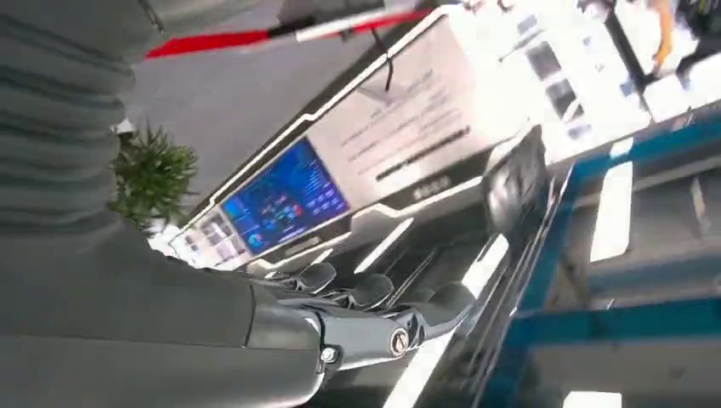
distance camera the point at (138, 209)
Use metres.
~2.42 m.

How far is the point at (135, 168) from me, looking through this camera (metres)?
~2.35 m.

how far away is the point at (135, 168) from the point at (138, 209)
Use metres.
~0.27 m.

